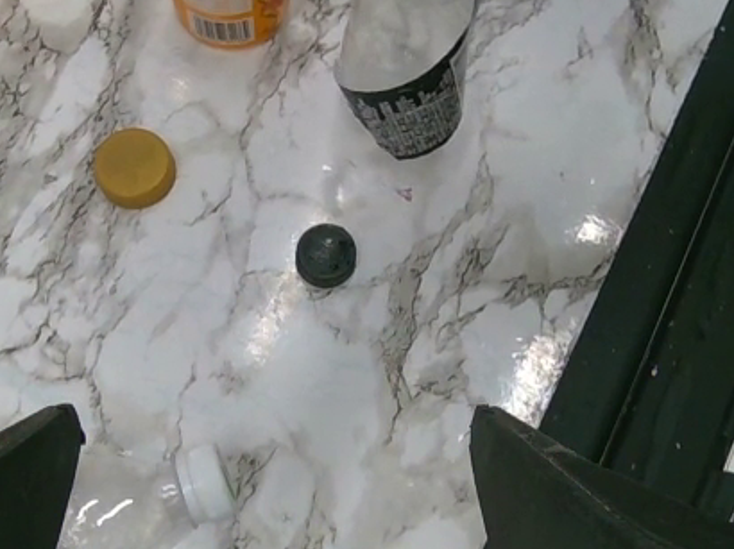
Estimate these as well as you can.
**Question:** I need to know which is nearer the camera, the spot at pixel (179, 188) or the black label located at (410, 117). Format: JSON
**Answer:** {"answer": "black label located at (410, 117)"}

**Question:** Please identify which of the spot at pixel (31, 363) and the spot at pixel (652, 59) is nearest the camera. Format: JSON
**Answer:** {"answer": "spot at pixel (31, 363)"}

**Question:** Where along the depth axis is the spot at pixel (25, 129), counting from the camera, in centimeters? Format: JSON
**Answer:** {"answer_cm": 35.8}

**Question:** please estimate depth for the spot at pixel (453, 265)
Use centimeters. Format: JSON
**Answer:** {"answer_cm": 35.7}

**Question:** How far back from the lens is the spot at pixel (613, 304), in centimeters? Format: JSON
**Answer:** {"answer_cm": 36.1}

